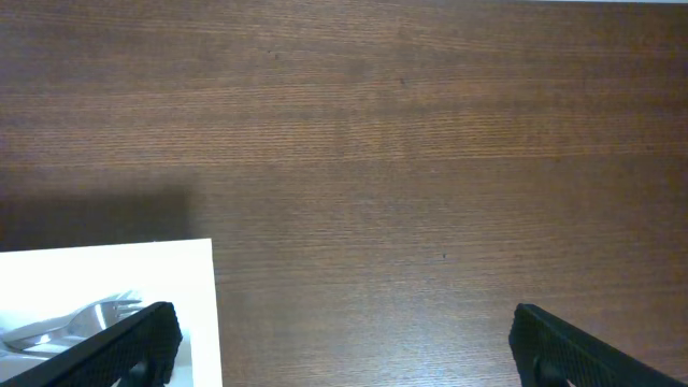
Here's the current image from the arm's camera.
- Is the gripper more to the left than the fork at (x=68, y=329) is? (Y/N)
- N
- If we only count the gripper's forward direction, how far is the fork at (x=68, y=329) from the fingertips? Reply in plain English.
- Looking down the gripper's axis, the fingertips are behind the fork at (x=68, y=329) by 12.5 centimetres.
